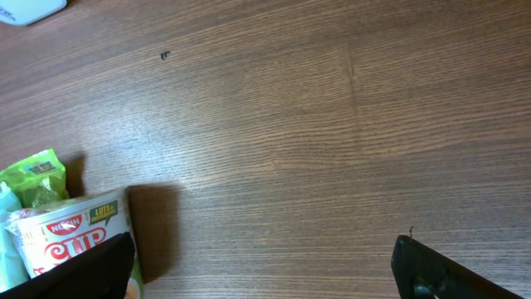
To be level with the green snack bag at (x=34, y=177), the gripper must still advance 17.0 cm.
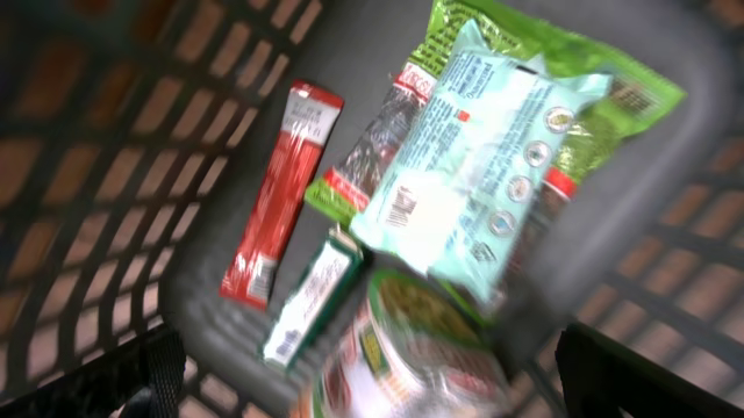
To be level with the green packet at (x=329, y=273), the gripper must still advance 11.4 cm.
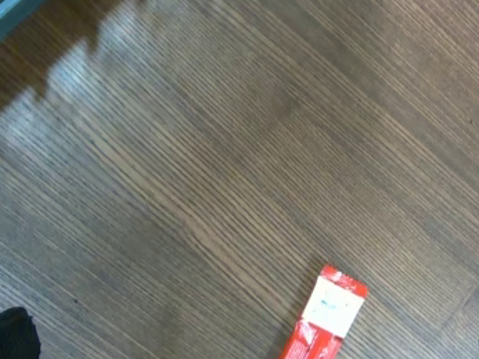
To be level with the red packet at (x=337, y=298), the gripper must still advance 13.0 cm.
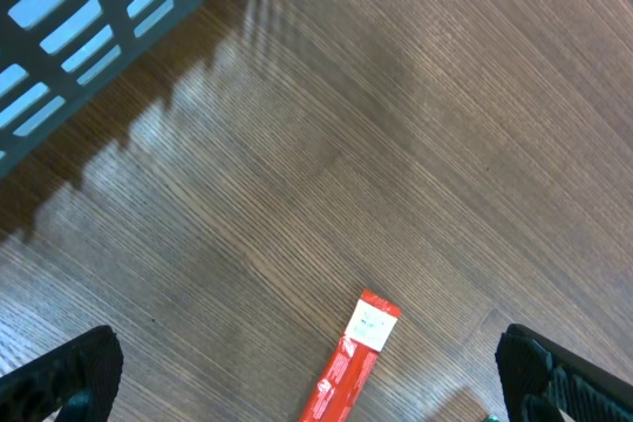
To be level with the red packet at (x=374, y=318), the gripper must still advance 12.7 cm.
